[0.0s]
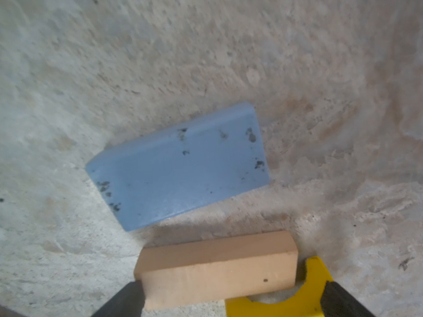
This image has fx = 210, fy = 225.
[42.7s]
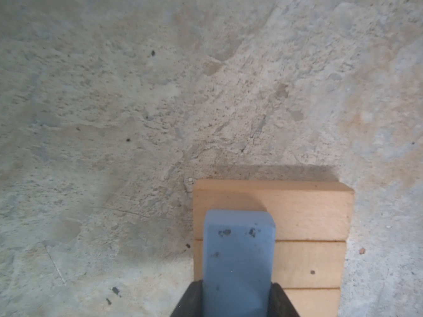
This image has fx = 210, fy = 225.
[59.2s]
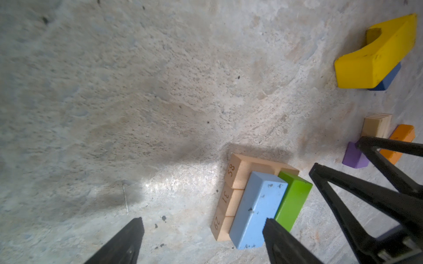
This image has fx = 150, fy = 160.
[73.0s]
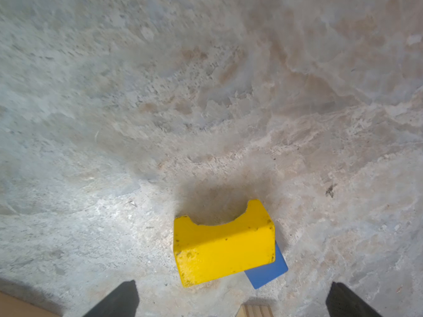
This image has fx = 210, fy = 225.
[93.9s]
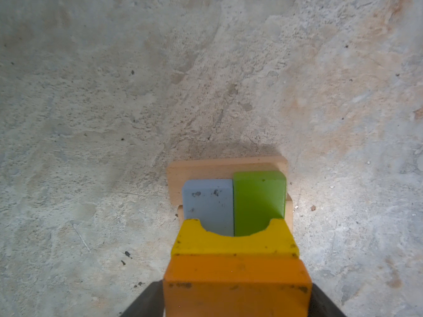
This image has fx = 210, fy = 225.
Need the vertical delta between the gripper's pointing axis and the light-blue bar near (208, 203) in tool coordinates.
1.9 cm up
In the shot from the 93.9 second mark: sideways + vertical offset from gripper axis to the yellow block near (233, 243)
0.1 cm right / 1.5 cm up
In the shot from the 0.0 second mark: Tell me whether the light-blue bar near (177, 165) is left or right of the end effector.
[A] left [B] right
A
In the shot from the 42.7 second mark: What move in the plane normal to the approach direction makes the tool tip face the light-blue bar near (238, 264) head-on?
0.3 cm right / 1.7 cm up
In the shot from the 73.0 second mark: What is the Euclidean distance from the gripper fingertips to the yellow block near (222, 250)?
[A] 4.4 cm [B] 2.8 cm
B
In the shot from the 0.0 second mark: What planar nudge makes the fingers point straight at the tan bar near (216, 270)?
0.7 cm left / 0.5 cm up
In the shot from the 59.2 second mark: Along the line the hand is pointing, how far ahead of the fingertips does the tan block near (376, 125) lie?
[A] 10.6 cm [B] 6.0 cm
A
